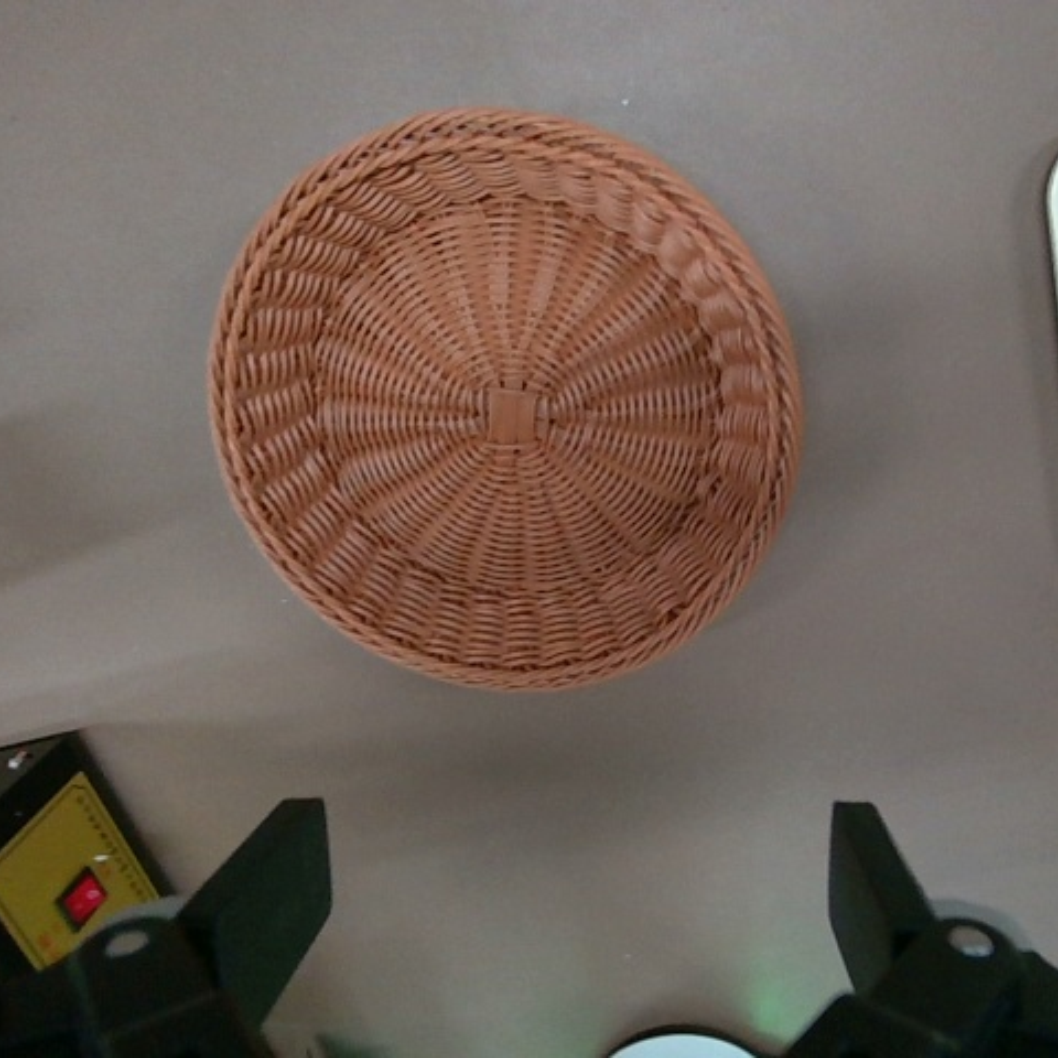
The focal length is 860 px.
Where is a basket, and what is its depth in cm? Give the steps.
Location: (503, 386)
Edge pixels: (212, 400), (799, 400)
Apparent span = 799 - 212 = 587 px
Real span: about 28.5 cm
Distance from the camera = focal length * real span / apparent span = 860 * 28.5 / 587 = 41.8 cm
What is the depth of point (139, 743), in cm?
55.6
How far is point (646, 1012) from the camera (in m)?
0.65
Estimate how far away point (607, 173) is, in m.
0.37
